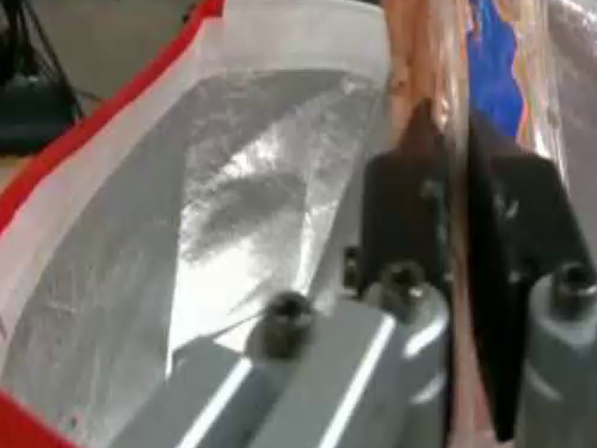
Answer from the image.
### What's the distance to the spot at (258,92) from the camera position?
approx. 28.5 cm

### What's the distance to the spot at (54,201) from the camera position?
approx. 18.9 cm

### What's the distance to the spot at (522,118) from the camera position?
approx. 14.5 cm

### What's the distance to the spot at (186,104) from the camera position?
approx. 25.8 cm

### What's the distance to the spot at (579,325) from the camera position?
approx. 8.6 cm

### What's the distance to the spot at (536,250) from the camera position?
approx. 9.8 cm

